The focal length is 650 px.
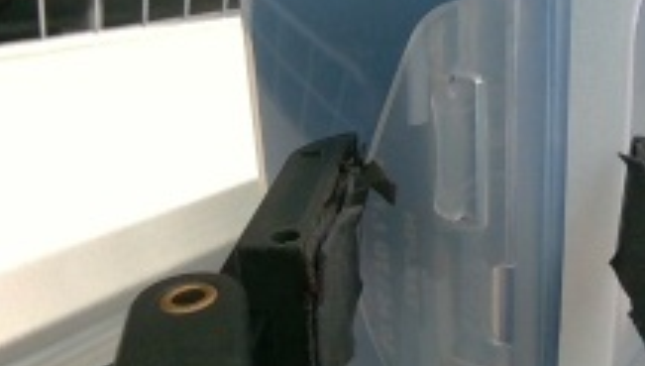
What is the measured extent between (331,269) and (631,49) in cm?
7.0

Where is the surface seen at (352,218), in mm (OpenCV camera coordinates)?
(4, 5, 91)

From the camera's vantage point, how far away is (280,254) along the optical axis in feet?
0.248

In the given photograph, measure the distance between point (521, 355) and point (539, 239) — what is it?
0.064 feet

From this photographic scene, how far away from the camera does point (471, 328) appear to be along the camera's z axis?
101mm

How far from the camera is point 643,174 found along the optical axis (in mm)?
89

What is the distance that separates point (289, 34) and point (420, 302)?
6.0 cm

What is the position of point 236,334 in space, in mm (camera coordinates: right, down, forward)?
(-8, 15, 66)

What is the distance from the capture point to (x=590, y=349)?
112 mm

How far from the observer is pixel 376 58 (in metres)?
0.112

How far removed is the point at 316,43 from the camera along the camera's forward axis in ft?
0.416

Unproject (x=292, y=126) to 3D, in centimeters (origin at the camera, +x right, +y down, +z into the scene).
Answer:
(-0.6, -1.3, 14.6)

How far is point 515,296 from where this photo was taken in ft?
0.309

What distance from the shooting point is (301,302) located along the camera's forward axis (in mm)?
77

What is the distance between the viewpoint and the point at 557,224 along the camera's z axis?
0.300ft

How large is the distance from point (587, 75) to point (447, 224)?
0.031 meters
